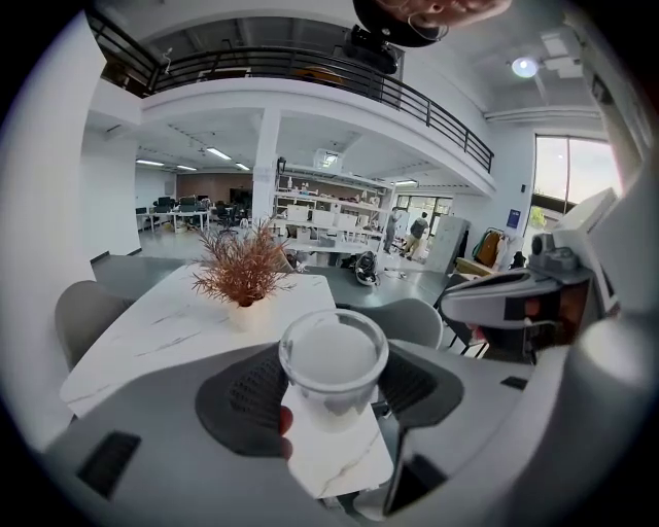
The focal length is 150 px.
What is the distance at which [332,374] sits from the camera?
6.7cm

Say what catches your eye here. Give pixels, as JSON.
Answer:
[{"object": "clear cup", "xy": [335, 361]}]

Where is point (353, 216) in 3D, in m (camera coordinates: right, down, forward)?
(0.390, -0.749, 2.449)

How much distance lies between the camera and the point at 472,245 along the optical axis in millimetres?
3202

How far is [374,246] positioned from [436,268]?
2.236 metres

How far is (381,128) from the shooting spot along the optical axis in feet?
6.051

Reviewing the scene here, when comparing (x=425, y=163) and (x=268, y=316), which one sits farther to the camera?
(x=425, y=163)

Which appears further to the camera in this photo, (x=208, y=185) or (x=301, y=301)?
(x=208, y=185)

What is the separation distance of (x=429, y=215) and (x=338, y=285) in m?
3.995

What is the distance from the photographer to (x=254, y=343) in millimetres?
323

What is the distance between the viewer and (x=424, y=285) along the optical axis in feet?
8.925

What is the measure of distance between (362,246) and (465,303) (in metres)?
2.857

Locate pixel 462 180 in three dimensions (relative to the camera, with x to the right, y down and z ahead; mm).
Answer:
(2969, -1835, 2598)

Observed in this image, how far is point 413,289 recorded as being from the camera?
8.189ft

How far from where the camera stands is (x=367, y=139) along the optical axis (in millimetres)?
2281

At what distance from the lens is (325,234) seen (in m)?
2.594

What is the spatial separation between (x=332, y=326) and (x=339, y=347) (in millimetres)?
12

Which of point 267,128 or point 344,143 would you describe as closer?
point 267,128
